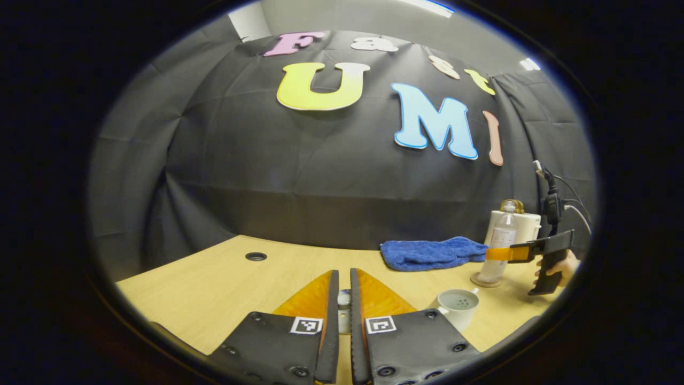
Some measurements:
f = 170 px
- the spot at pixel <450, 105> depth (from camera): 20.1 in
- the spot at pixel <332, 146> distance from lens: 19.9 in
- measured depth of the spot at pixel <382, 268>: 15.4 in
